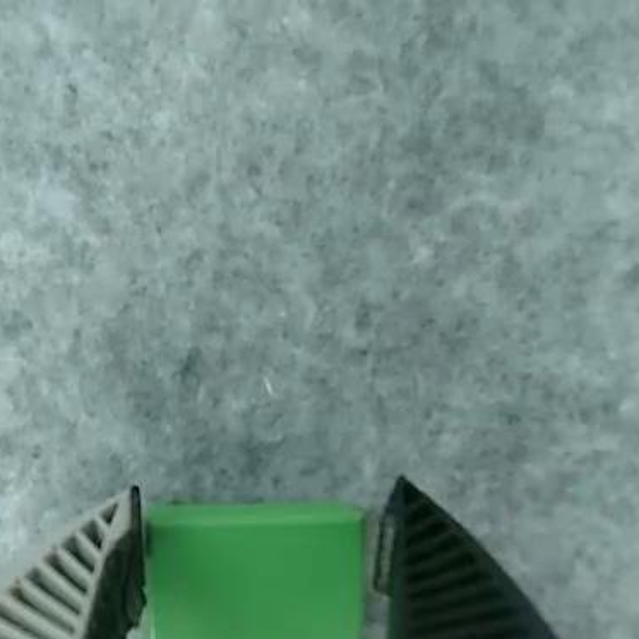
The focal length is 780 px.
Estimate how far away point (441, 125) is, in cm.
13.2
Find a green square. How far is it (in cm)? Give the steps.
Pixel: (254, 586)
Edges: (149, 616), (362, 616)
Apparent span = 362 − 149 = 213 px
Real span ≈ 3.5 cm
Distance = focal length × real span ÷ apparent span = 780 × 3.5 ÷ 213 = 12.8 cm
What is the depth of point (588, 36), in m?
0.13
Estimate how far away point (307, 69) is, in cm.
12.8
